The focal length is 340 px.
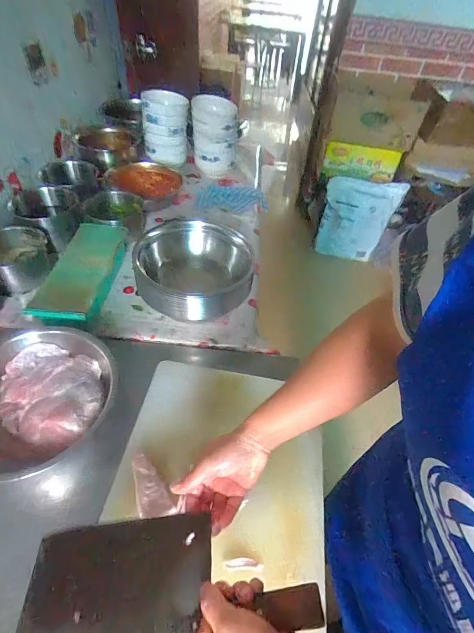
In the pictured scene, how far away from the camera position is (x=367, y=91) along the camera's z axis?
6.605ft

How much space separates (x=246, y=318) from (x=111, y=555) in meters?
0.509

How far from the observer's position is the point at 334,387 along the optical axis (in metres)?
0.390

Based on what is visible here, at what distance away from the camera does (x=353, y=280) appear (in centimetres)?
212.3

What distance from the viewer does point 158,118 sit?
3.641 ft

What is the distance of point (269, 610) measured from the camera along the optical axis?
1.053ft

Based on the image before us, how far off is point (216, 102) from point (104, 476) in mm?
1122

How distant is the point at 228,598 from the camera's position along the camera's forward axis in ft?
1.050

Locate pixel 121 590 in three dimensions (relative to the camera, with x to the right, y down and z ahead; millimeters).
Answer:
(-124, 294, 362)

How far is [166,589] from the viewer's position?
35.5cm

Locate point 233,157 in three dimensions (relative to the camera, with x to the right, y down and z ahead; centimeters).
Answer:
(-1.5, -58.4, 124.3)

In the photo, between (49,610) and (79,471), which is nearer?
(49,610)

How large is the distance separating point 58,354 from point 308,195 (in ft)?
7.295

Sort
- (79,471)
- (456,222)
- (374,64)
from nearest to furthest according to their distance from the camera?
1. (456,222)
2. (79,471)
3. (374,64)

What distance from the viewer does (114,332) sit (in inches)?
27.27

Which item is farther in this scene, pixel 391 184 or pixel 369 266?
pixel 369 266

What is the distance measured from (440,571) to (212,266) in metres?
0.683

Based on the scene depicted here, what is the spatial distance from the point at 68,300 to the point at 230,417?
44.6 centimetres

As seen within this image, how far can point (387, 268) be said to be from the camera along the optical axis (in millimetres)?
2134

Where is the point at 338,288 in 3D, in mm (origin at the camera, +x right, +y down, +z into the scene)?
(652, -177, 2156)

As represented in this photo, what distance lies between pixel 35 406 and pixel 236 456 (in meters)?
0.351

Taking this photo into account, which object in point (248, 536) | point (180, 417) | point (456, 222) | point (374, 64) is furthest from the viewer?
point (374, 64)

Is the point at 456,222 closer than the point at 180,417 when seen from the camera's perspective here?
Yes
